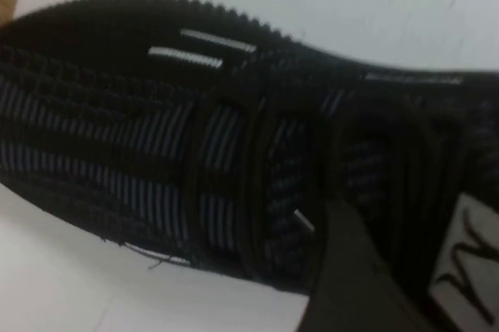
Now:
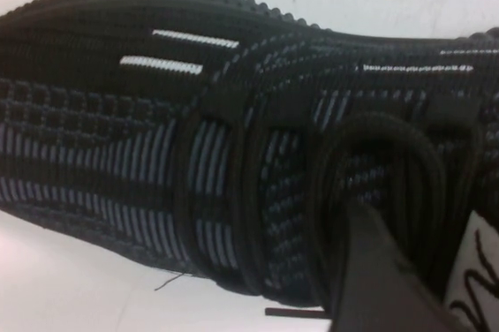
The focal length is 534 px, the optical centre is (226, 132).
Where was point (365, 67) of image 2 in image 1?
[367, 76]
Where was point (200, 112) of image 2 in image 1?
[217, 97]
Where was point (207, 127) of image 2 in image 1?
[222, 110]
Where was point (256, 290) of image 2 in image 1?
[248, 271]
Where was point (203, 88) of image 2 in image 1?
[222, 78]
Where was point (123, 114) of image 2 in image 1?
[145, 94]
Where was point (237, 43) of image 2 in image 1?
[255, 48]
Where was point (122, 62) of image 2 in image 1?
[150, 51]
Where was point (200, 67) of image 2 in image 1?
[220, 61]
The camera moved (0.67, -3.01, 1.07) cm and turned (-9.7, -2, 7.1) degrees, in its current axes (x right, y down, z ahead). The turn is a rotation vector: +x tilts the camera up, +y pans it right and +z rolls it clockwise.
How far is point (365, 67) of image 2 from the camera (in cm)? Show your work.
Match in image 1: (367, 76)
Lens distortion: small
Corrected for the turn = (367, 76) rotated by (9.7, 2, -7.1) degrees = (378, -38)
Shift in y = -38 − 67 = -105 px
Pixels from centre = -38 − 132 = -170 px
Depth = (focal length × move down − pixels from centre × move ahead) ÷ shift = (534 × (-3.01) − (-170) × 1.07) ÷ (-105) = (-1607.34 − (-181.9)) ÷ (-105) = -1425.44 ÷ (-105) = 13.6 cm
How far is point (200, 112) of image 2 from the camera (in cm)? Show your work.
Match in image 1: (217, 97)
Lens distortion: small
Corrected for the turn = (217, 97) rotated by (9.7, 2, -7.1) degrees = (226, 5)
Shift in y = 5 − 112 = -107 px
Pixels from centre = 5 − 132 = -127 px
Depth = (focal length × move down − pixels from centre × move ahead) ÷ shift = (534 × (-3.01) − (-127) × 1.07) ÷ (-107) = (-1607.34 − (-135.89)) ÷ (-107) = -1471.45 ÷ (-107) = 13.8 cm
